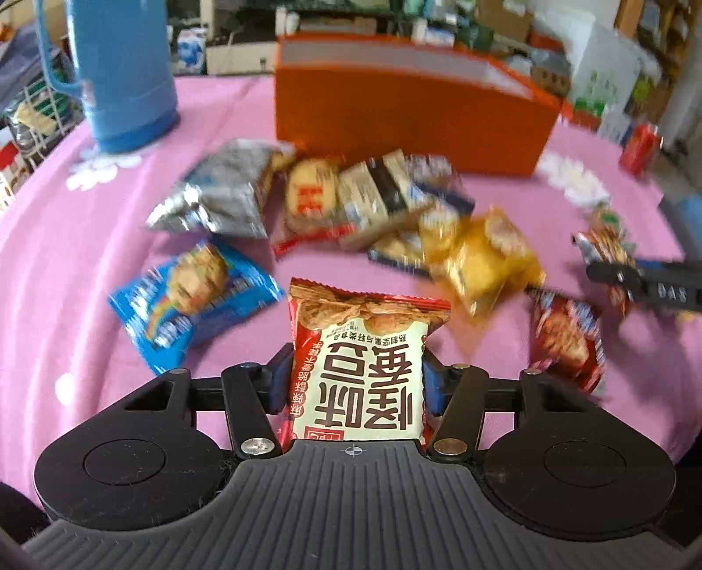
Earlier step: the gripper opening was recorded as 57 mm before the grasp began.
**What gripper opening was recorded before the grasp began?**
The recorded gripper opening was 57 mm.

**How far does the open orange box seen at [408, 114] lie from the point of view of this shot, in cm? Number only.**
25.5

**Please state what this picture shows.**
The picture shows a gripper holding a red and cream snack packet above a pink-covered table on which other wrapped snacks, an orange box and a blue jug-like container are placed.

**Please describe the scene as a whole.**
A black gripper is in the foreground with a snack packet bearing Chinese characters between its jaws. Behind it, assorted wrapped snacks lie on a pink tablecloth with white flower patterns, along with an open orange box and a blue container with a handle. The background is a cluttered room with shelves and various household items.

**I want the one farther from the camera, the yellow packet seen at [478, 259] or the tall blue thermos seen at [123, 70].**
tall blue thermos

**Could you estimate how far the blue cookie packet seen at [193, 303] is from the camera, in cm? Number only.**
16.3

